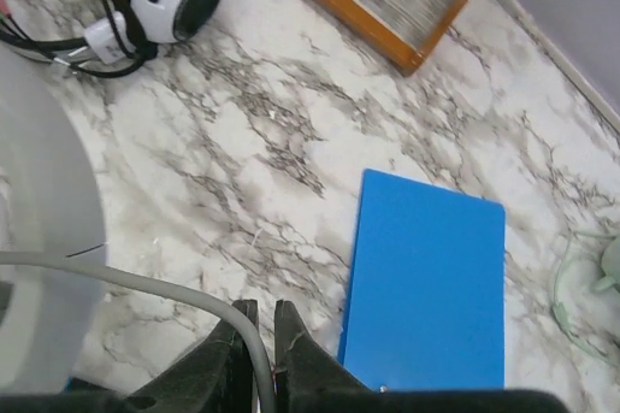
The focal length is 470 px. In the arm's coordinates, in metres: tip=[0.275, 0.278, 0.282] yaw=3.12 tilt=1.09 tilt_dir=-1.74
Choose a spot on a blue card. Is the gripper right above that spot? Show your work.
Blue card: at (429, 283)
Going straight down, the gripper lands at: (204, 333)
Error right in the picture ~ 0.210 m
Error up in the picture ~ 0.045 m
Picture right, in the arm's axes = (cos(yaw), sin(yaw)) = (cos(3.12), sin(3.12)) = (-1.000, 0.022)
Picture up, in the arm's axes = (-sin(yaw), cos(yaw)) = (-0.022, -1.000)
Move = error right * picture right + error up * picture up = 0.210 * (-1.000, 0.022) + 0.045 * (-0.022, -1.000) = (-0.211, -0.040) m
New position = tip + move = (0.275, 0.278) + (-0.211, -0.040) = (0.064, 0.238) m
Length of the move = sqrt((-0.211)**2 + (-0.040)**2) = 0.215 m
Lined up (within 0.02 m)? 0.215 >= 0.02, so no
